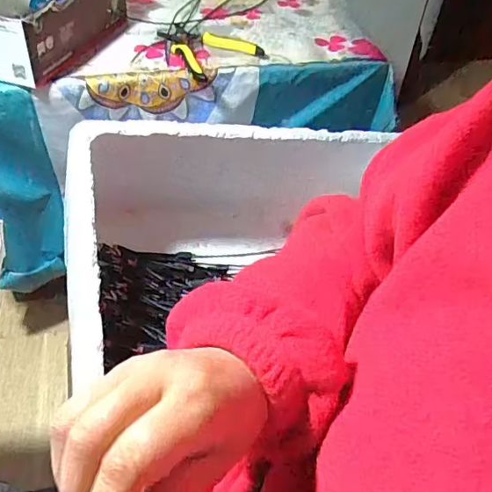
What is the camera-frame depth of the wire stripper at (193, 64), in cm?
78.9
